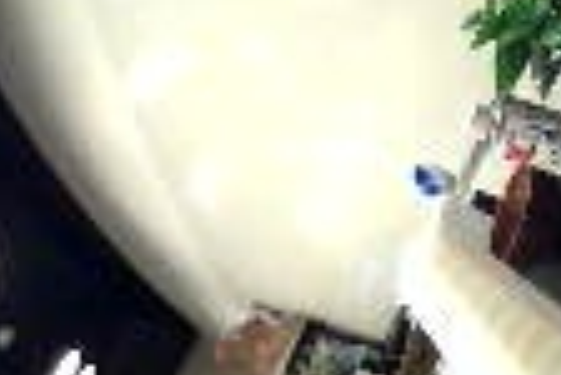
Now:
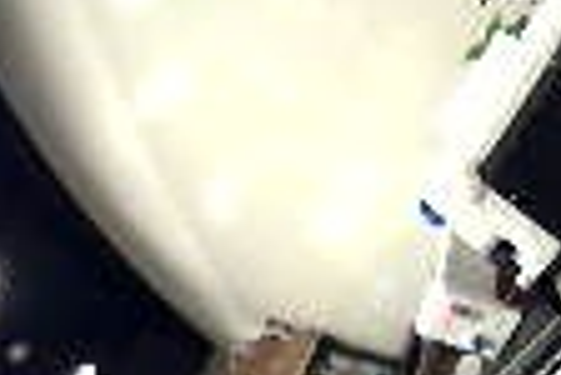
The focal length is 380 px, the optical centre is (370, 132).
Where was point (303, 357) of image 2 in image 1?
[289, 342]
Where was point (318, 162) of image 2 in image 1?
[309, 144]
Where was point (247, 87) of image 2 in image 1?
[242, 68]
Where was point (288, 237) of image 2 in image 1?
[277, 220]
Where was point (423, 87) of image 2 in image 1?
[414, 69]
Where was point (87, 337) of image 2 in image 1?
[73, 322]
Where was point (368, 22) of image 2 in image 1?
[363, 5]
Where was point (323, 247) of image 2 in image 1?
[312, 230]
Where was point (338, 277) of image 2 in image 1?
[326, 261]
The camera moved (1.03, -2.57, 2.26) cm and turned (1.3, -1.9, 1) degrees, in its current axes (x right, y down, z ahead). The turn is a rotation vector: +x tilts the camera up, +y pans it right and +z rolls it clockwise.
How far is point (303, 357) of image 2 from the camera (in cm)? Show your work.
Same point in image 1: (289, 342)
Lens distortion: too large to triangulate
Depth by eye ≈ 217.9 cm
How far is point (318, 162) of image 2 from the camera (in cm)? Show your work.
Same point in image 1: (309, 144)
Lens distortion: small
Without the rotation = (309, 144) rotated by (-1.3, 1.9, -1) degrees = (322, 154)
Parallax in y = 154 − 162 = -8 px, too small to triangulate
Depth by eye ≈ 112.8 cm
